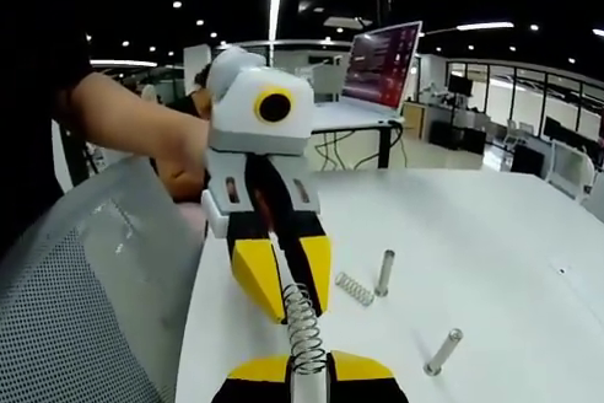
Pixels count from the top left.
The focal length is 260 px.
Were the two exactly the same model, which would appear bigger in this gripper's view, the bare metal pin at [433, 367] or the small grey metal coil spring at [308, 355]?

the small grey metal coil spring

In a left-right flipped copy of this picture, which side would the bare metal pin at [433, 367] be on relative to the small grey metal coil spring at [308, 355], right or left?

left

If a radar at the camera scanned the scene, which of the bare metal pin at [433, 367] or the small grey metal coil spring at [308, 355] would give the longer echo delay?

the bare metal pin

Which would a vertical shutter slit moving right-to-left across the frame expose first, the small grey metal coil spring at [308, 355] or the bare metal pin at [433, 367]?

the bare metal pin

